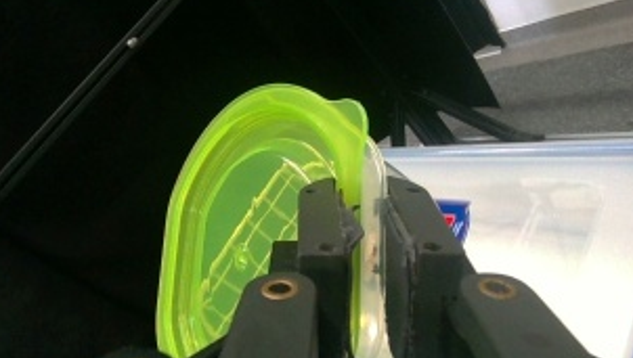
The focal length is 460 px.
In the comparison between the point at 112,212 and the point at 606,42, the closer to the camera is the point at 112,212.
The range from the camera to the point at 22,340 is 41.4 inches.
The point at 34,185 sits 40.9 inches from the camera.
In the real scene, the point at 606,42 and the point at 112,130 are separated by 60.5 inches, point to point.
The distance from the camera to the point at 97,254 is 44.8 inches.
